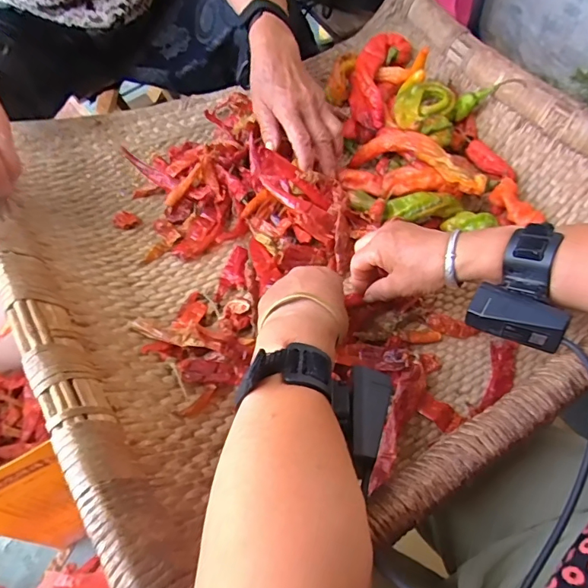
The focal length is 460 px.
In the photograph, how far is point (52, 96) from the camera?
33.67 inches

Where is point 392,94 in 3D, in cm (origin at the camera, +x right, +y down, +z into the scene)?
(13.6, -26.6, 63.3)

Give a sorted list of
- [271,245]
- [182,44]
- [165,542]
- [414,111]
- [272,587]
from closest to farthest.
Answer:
[272,587] → [165,542] → [271,245] → [414,111] → [182,44]

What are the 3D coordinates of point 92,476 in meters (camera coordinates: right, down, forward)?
(-0.114, 0.106, 0.274)

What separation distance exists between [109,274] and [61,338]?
0.128 meters

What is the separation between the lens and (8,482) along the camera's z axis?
0.505m

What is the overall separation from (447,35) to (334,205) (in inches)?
12.75

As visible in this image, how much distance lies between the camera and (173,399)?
1.258 feet

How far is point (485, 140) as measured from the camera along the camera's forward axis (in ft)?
1.909

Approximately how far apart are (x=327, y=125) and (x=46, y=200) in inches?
12.36

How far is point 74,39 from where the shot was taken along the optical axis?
0.788 meters

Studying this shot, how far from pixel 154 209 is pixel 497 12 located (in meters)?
0.919

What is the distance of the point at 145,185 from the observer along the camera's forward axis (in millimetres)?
569

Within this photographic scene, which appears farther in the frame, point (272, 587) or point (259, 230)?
point (259, 230)

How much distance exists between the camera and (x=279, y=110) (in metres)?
0.521

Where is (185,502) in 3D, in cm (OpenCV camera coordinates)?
(-7.0, 13.8, 30.6)

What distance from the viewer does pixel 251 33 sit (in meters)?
0.559

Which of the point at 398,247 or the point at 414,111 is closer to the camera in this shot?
the point at 398,247

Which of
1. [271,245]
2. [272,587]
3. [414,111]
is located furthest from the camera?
[414,111]

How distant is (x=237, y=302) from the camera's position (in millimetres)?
457

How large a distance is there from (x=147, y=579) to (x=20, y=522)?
43.2 cm

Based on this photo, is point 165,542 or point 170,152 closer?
point 165,542

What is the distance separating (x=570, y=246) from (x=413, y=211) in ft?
0.638
